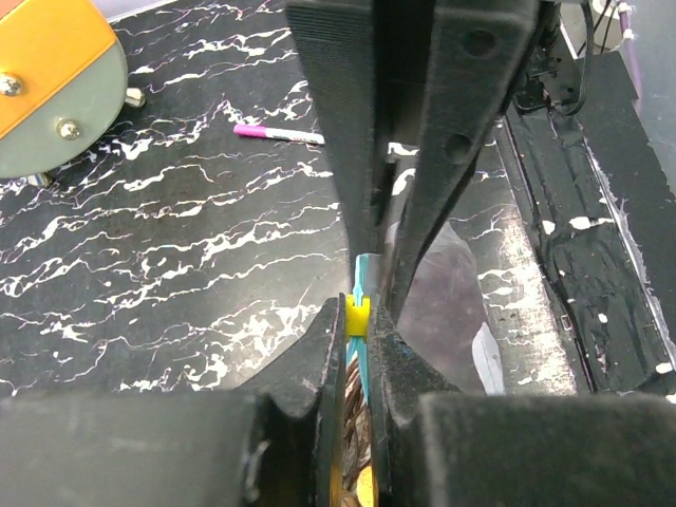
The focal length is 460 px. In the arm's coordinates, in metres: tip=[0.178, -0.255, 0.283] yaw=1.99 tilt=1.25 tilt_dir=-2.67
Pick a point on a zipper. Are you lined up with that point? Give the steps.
Zipper: at (362, 274)
Where the gripper would land, going straight down: (413, 392)
Gap right in the image ≈ 0.001 m
Gap up in the image ≈ 0.015 m
Image right, in the arm's axes = (cos(yaw), sin(yaw)) = (cos(1.99), sin(1.99)) = (-0.407, 0.913)
Image up, in the arm's axes = (-sin(yaw), cos(yaw)) = (-0.913, -0.407)
Move = gap right · image right + gap up · image up = 0.001 · (-0.407, 0.913) + 0.015 · (-0.913, -0.407) = (-0.014, -0.005) m
Target = tip + move = (0.178, -0.255) + (-0.014, -0.005) = (0.164, -0.260) m
Distance to move = √((-0.014)² + (-0.005)²) = 0.015 m
Lined up (within 0.02 m)? 0.015 < 0.02, so yes
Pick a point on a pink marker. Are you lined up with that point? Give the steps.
Pink marker: at (277, 134)
Where the gripper would land, going straight down: (413, 392)
Gap right in the image ≈ -0.144 m
Gap up in the image ≈ 0.283 m
Image right, in the arm's axes = (cos(yaw), sin(yaw)) = (cos(1.99), sin(1.99)) = (-0.407, 0.913)
Image up, in the arm's axes = (-sin(yaw), cos(yaw)) = (-0.913, -0.407)
Move = gap right · image right + gap up · image up = -0.144 · (-0.407, 0.913) + 0.283 · (-0.913, -0.407) = (-0.200, -0.247) m
Target = tip + move = (0.178, -0.255) + (-0.200, -0.247) = (-0.022, -0.502) m
Distance to move = √((-0.200)² + (-0.247)²) = 0.318 m
Lined up (within 0.02 m)? 0.318 ≥ 0.02, so no
